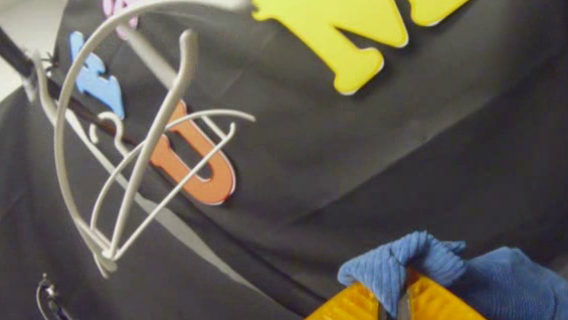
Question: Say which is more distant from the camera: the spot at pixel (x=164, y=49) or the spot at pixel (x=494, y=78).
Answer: the spot at pixel (x=164, y=49)

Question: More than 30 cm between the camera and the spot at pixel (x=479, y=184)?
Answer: yes

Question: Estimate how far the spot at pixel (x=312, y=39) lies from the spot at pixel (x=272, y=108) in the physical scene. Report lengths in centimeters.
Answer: 18.3 cm

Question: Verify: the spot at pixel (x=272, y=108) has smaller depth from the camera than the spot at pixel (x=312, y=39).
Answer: no

